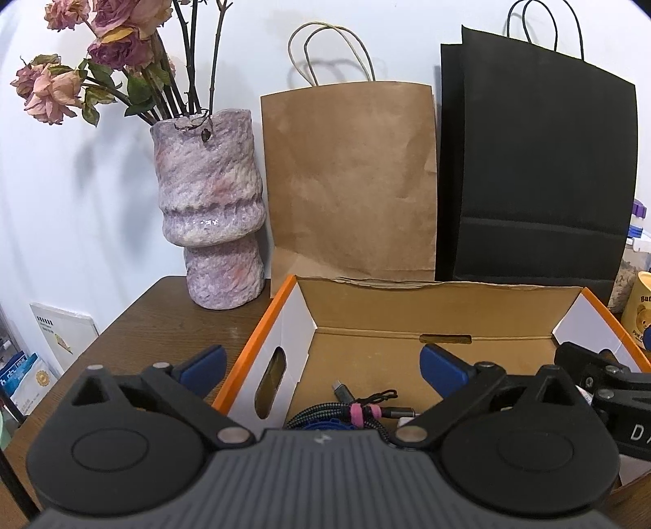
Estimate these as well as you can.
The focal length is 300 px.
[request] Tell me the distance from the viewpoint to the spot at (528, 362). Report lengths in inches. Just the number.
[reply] 10.2
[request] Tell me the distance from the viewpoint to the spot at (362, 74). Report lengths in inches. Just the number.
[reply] 13.0
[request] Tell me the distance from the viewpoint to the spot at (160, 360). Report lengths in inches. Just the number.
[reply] 11.5
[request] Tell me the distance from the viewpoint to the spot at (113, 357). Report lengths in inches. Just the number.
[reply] 11.4
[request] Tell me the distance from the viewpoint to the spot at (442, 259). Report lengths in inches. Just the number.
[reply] 13.4
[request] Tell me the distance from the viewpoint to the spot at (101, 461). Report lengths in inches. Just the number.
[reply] 1.5
